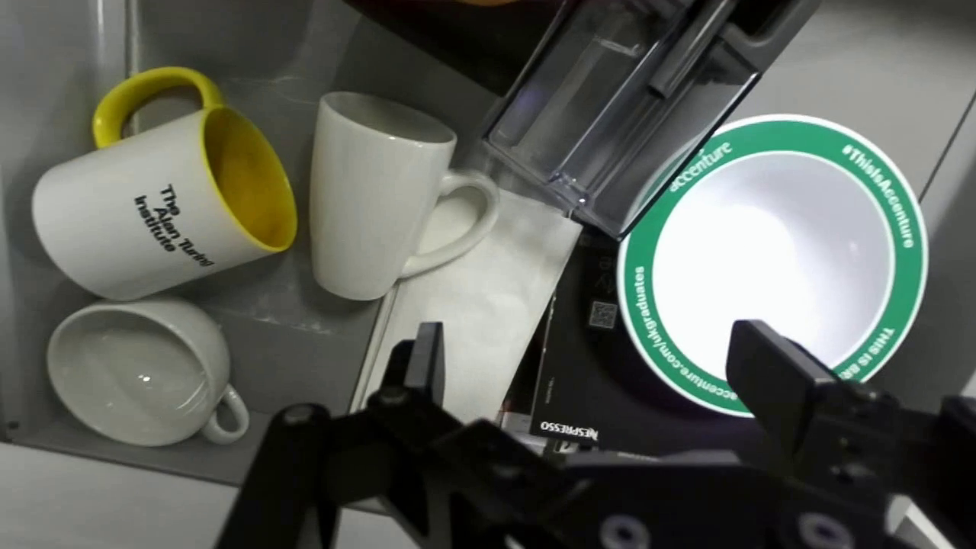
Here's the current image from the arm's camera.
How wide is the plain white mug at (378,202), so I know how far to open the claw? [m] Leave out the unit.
0.100
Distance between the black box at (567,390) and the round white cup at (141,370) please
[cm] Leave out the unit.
28.1
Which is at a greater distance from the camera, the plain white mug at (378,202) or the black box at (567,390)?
black box
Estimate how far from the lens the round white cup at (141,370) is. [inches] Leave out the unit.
13.6
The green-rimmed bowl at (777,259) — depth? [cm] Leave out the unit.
29.8
